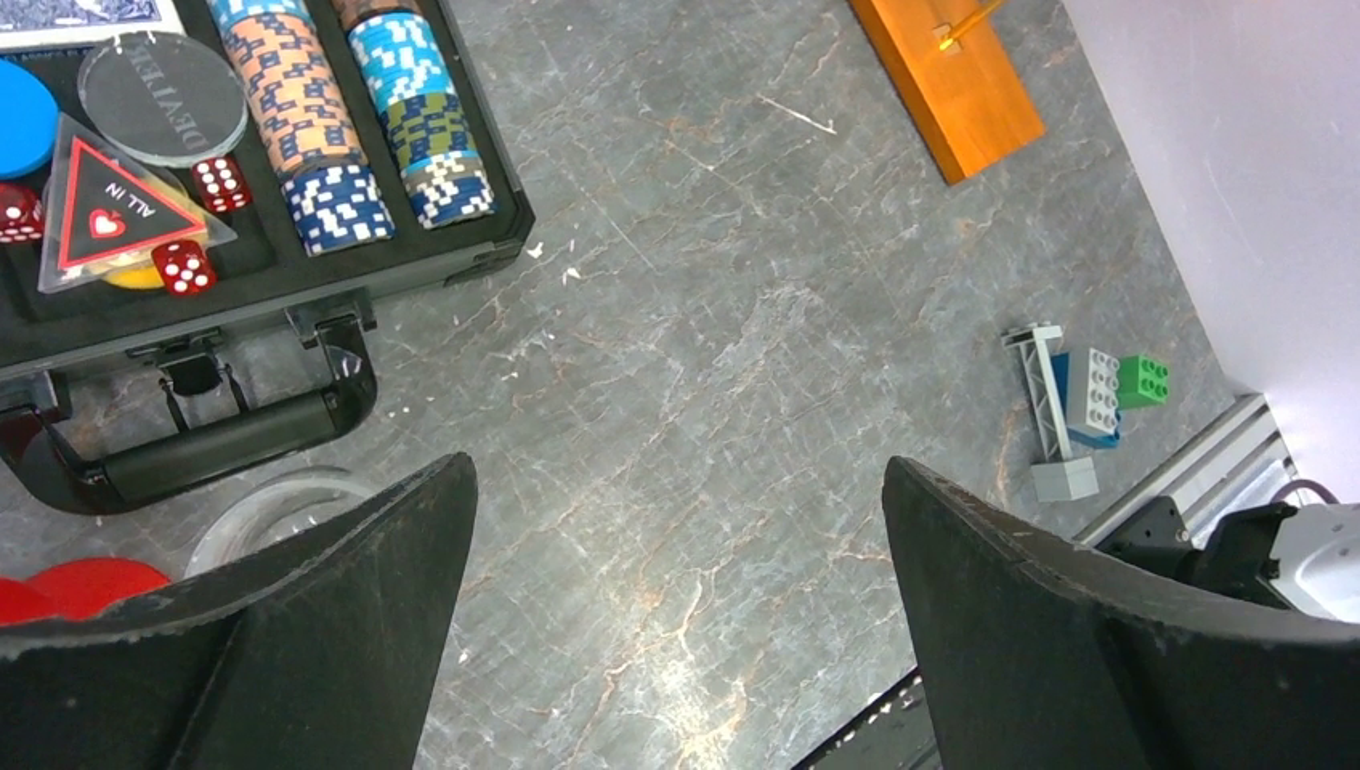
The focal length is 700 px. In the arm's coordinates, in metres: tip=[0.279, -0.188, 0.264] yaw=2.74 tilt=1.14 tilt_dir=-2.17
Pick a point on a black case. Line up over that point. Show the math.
Black case: pixel (87, 329)
Where the gripper would land: (503, 516)
Gap right in the picture ≈ -0.175 m
Gap up in the picture ≈ 0.068 m
Picture right, in the arm's axes = (cos(yaw), sin(yaw)) = (cos(2.74), sin(2.74)) = (-0.920, 0.391)
Picture up, in the arm's axes = (-sin(yaw), cos(yaw)) = (-0.391, -0.920)
Move = gap right × picture right + gap up × picture up = -0.175 × (-0.920, 0.391) + 0.068 × (-0.391, -0.920) = (0.134, -0.131) m
New position = tip + move = (0.279, -0.188) + (0.134, -0.131) = (0.413, -0.319) m
Length of the move = √(0.134² + (-0.131)²) = 0.187 m
Already lined up (within 0.02 m)? 0.187 ≥ 0.02, so no
